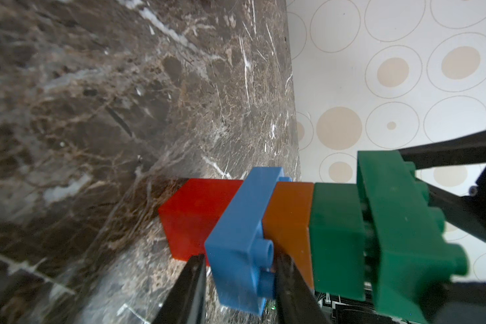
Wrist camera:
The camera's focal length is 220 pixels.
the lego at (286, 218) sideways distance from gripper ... 20 millimeters right
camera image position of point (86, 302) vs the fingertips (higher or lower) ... lower
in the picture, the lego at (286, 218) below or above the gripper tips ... above
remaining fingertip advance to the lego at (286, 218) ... 6 millimeters
